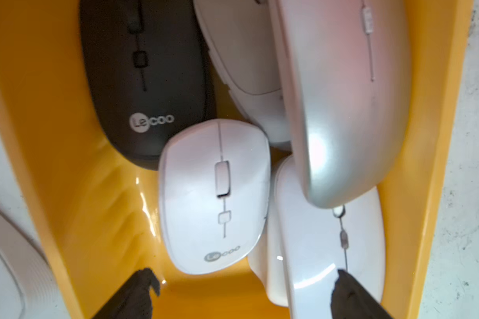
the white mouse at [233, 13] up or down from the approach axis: up
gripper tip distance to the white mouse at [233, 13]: 10.4 cm
